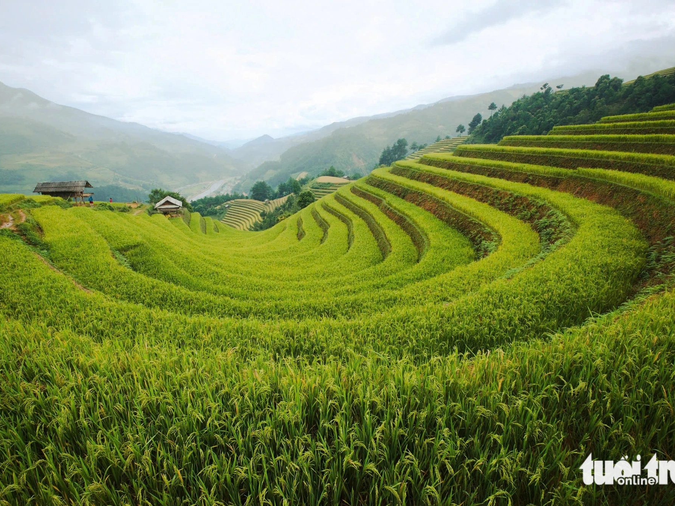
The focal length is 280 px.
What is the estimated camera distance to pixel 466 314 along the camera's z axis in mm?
4543

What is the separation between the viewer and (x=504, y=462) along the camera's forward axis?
1689mm

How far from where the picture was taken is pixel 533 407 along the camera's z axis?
6.78 ft

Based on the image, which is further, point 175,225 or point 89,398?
point 175,225

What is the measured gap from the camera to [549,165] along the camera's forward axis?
49.4ft

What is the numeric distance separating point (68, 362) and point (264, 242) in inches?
845

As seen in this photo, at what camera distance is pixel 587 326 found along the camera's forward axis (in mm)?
3414

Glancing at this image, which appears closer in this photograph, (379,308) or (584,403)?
(584,403)

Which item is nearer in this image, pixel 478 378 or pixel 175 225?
pixel 478 378

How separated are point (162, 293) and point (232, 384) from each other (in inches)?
191

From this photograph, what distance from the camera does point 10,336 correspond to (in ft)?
9.68

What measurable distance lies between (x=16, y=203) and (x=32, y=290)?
36.0ft

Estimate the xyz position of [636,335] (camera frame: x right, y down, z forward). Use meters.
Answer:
(2.82, 0.79, 2.74)

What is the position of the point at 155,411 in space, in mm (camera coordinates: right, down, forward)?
(-1388, 1204, 2079)

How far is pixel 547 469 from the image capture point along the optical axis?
1731 millimetres

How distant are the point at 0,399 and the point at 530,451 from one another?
3.85 m

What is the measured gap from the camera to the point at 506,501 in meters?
1.62

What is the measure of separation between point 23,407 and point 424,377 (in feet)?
10.4

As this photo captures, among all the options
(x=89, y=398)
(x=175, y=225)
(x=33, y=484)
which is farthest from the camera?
(x=175, y=225)

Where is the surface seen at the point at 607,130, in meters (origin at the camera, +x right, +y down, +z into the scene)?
(16.81, -7.62, 18.00)

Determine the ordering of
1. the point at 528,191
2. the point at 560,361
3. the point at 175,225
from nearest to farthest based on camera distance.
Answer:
the point at 560,361
the point at 528,191
the point at 175,225

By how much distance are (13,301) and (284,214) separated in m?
46.1

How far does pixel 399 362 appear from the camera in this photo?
259 centimetres
